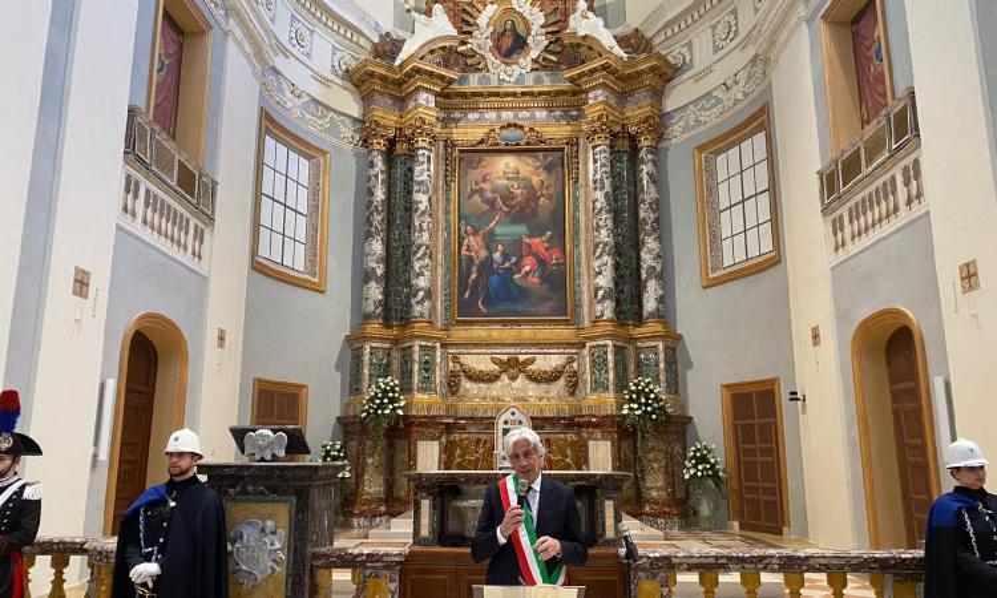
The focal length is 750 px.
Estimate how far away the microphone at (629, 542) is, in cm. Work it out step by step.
Edges: (622, 522), (632, 562)
Actual size across the view ≈ 19.1 cm
Size in pixels = √((632 − 622)² + (562 − 522)²) = 41 px
Depth = focal length × actual size / size in pixels = 750 × 19.1 / 41 = 349.4 cm
